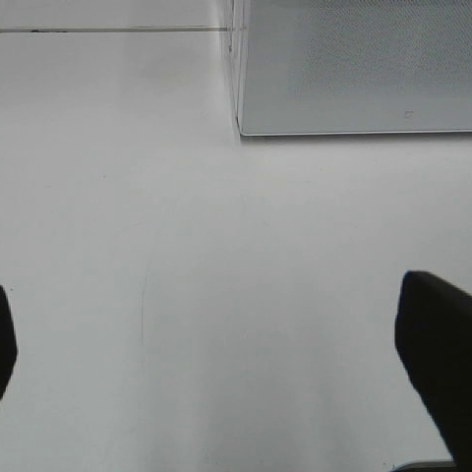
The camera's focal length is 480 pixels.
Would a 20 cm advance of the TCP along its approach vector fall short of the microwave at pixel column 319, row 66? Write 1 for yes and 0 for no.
1

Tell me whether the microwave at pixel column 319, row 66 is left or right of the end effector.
right

